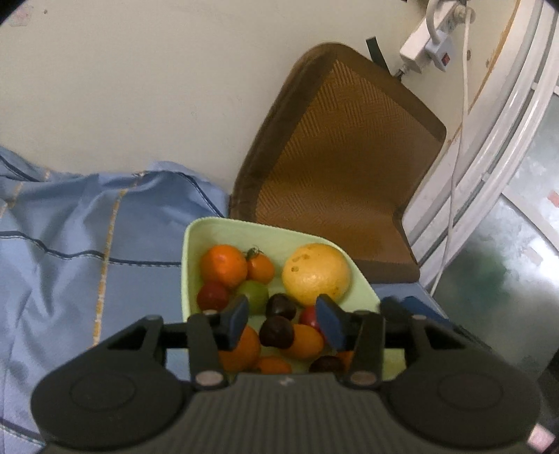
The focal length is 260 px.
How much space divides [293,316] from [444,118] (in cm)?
46.5

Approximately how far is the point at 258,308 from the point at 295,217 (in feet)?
0.64

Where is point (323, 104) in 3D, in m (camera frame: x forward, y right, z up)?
(0.279, 0.044, 0.162)

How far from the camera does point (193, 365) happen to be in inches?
2.51

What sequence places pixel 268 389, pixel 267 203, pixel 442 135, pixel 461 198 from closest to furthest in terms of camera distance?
pixel 268 389 < pixel 267 203 < pixel 442 135 < pixel 461 198

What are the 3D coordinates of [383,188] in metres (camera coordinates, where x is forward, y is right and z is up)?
(0.432, 0.170, 0.090)

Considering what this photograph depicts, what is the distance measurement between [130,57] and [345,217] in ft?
1.26

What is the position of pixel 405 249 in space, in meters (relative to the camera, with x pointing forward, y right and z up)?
(0.470, 0.231, -0.018)

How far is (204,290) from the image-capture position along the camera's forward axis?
0.20 metres

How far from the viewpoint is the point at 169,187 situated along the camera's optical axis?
288mm

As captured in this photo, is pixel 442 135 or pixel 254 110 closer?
pixel 254 110

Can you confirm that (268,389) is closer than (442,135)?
Yes

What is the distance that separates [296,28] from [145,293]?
0.31 m

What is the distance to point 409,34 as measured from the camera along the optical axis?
258 millimetres

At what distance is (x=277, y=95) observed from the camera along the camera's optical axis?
0.26 m

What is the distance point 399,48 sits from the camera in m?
0.27

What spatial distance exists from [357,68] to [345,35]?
0.05 metres

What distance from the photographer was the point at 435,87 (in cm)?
33.8

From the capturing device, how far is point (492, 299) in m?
0.40

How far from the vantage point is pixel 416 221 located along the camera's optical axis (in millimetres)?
527

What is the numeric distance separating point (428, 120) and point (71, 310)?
52.4 cm

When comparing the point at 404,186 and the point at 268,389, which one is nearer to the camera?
the point at 268,389

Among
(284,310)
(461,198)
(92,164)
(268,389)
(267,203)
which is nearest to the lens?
(268,389)
